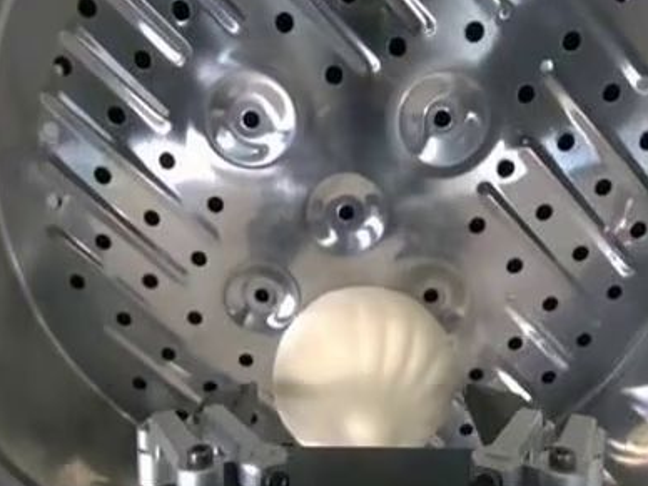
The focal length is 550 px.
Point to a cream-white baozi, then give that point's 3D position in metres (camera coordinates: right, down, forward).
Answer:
(364, 368), at (0.017, 0.053, 0.230)

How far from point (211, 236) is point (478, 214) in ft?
0.381

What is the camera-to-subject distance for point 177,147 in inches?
8.57

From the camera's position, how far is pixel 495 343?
256 millimetres

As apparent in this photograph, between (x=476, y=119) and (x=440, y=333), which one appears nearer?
(x=476, y=119)

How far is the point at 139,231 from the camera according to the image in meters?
0.229

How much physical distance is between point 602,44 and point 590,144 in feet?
0.120

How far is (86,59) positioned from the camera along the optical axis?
0.680 ft

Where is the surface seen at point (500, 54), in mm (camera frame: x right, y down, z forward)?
(65, -70, 204)

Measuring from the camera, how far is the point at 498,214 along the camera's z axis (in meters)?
0.240

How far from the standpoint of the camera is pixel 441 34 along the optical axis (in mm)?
202

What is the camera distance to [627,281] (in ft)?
0.734

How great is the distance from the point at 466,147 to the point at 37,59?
163 mm

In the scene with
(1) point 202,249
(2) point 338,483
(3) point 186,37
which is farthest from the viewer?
(1) point 202,249

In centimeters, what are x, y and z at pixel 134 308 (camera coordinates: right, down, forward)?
(-8.4, 2.9, 24.4)

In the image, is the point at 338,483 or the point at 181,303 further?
the point at 181,303

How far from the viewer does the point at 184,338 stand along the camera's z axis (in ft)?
0.847

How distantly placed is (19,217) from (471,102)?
18.6 centimetres
